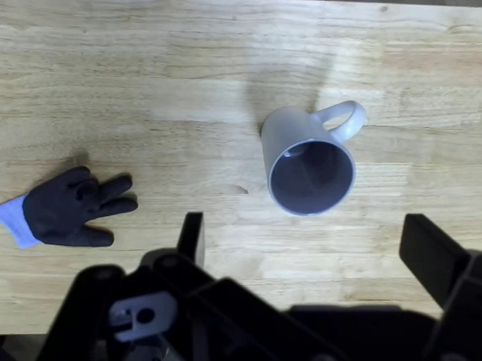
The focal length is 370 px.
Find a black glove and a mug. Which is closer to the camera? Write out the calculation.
Black glove: pixel (64, 210), depth ≈ 48.1 cm
Mug: pixel (285, 131), depth ≈ 37.3 cm
Compare the depths: 37.3 < 48.1
Answer: mug
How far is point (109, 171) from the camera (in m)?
0.478
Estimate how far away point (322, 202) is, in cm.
37.8
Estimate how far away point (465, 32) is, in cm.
41.7
